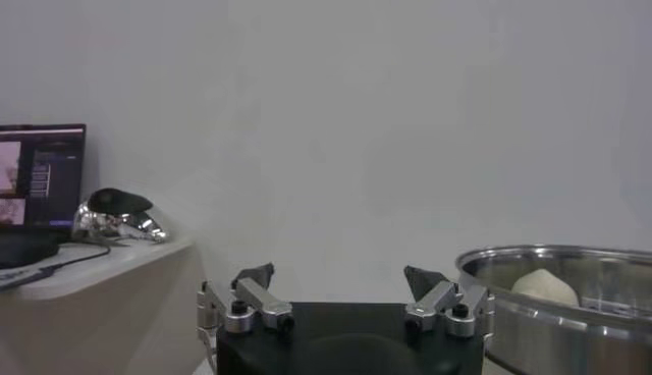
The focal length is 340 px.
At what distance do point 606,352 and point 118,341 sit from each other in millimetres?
912

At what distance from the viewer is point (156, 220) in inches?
27.72

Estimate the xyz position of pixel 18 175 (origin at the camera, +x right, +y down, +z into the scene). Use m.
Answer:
(-0.714, -0.031, 0.767)

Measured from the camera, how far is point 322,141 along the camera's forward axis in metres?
0.71

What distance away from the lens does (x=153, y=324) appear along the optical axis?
0.77 meters

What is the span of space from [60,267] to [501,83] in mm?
836

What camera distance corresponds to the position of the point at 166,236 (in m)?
0.70

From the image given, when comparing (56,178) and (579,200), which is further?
(56,178)

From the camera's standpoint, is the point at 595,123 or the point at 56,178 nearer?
the point at 595,123

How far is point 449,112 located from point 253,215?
0.47 meters

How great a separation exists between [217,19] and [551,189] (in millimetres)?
793

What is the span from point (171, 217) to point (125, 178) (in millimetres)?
144

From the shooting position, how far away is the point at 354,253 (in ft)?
2.34

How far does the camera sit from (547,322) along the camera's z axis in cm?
27.6

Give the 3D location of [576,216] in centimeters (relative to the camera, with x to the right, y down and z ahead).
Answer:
(50.0, 5.5, 66.7)

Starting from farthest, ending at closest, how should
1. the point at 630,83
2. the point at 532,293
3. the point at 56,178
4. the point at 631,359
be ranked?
1. the point at 56,178
2. the point at 630,83
3. the point at 532,293
4. the point at 631,359

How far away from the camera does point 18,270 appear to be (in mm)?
480

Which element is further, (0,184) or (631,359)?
(0,184)

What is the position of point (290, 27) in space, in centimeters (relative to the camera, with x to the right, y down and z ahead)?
(-7.9, -34.8, 71.9)

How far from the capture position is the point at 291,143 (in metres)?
0.72

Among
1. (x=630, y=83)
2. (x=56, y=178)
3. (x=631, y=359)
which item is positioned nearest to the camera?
(x=631, y=359)

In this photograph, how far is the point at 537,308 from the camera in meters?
0.28

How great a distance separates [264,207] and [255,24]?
39.8 centimetres
